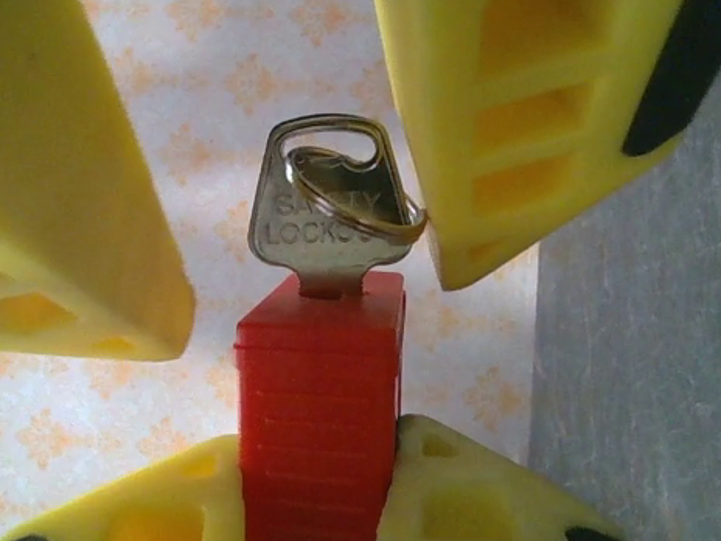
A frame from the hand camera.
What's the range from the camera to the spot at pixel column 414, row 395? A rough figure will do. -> 59 cm.
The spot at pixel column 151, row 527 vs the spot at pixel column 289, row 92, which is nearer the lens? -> The spot at pixel column 151, row 527 is closest.
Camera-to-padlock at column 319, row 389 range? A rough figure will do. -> It's roughly 8 cm from the lens.
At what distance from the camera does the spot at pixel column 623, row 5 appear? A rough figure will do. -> The spot at pixel column 623, row 5 sits about 4 cm away.
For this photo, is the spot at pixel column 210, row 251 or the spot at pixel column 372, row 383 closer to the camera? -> Pretty sure it's the spot at pixel column 372, row 383.
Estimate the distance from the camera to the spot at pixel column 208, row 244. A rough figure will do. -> Close to 59 cm.
